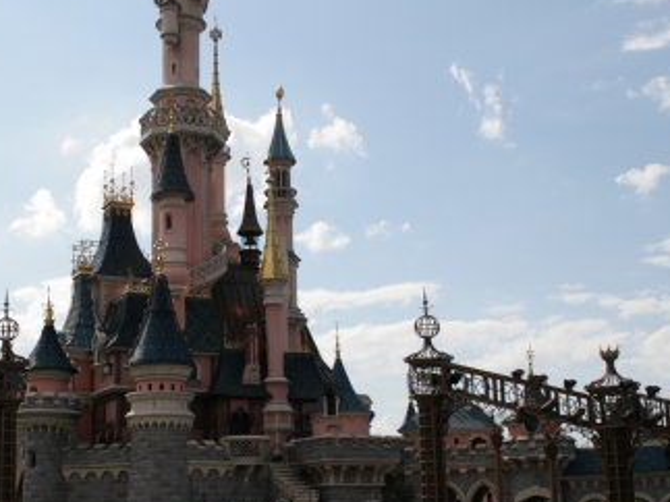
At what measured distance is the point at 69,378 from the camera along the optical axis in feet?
147

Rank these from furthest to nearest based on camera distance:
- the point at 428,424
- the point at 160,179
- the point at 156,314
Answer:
the point at 160,179 → the point at 156,314 → the point at 428,424

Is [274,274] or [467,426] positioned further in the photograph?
[467,426]

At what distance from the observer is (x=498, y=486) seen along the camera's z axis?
97.2 feet

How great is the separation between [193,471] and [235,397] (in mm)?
4459

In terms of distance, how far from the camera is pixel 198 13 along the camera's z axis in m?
52.7

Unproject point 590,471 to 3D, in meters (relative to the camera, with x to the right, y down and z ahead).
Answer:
(9.98, 8.69, 44.45)

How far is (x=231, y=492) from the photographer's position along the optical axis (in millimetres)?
42441

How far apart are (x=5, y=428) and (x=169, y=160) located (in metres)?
23.7

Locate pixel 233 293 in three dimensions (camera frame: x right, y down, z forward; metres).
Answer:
(-4.53, 1.89, 49.23)

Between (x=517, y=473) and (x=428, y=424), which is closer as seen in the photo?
(x=428, y=424)

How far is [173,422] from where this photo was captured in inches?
1538

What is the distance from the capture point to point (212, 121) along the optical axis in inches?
2044

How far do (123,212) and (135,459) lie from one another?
54.0 ft

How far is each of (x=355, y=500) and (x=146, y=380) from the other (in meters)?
9.63

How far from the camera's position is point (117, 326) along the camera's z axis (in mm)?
46560

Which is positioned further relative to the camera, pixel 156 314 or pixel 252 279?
pixel 252 279

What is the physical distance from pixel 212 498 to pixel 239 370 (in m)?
6.32

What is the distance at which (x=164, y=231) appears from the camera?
47.5 meters

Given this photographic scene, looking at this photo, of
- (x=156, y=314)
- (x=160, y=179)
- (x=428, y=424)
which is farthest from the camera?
(x=160, y=179)

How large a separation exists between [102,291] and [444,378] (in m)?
25.6

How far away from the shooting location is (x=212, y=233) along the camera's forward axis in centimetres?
5306

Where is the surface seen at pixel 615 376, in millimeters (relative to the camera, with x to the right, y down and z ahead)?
(6307, 2849, 25714)
